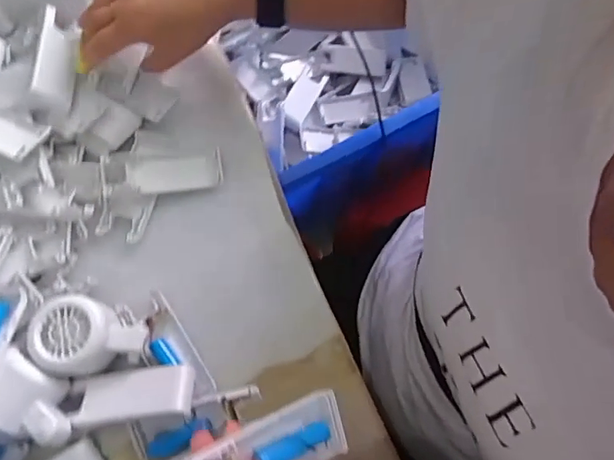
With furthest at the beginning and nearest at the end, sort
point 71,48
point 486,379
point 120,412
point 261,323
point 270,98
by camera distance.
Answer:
point 270,98 > point 71,48 > point 261,323 > point 120,412 > point 486,379

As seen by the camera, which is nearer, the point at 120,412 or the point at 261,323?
the point at 120,412

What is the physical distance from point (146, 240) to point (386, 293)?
0.811 ft

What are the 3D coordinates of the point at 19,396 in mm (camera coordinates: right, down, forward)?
(-203, 118, 345)

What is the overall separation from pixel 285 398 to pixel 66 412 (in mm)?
169

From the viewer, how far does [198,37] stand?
0.436 metres

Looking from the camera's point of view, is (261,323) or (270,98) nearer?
(261,323)

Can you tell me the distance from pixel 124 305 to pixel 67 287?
5.2 cm

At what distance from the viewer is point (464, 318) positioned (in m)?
0.297

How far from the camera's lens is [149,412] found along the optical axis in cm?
36.0

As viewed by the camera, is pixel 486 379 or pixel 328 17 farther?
pixel 328 17

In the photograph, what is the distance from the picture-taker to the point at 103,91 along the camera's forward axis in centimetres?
47.5

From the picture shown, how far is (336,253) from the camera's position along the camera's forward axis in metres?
0.706

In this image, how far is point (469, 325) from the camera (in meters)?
0.294

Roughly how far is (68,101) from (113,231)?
0.446 feet

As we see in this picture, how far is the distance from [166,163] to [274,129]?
0.787 feet

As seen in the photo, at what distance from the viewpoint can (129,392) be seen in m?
0.371

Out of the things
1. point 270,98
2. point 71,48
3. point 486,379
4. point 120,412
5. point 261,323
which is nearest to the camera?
point 486,379

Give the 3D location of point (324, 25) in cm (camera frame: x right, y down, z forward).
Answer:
(1.6, -19.2, 45.7)

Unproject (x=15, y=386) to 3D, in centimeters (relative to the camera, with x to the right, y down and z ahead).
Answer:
(-20.7, 11.1, 34.6)

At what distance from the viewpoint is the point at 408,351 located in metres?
0.467

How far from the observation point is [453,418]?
42.2 centimetres

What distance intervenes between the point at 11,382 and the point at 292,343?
210mm
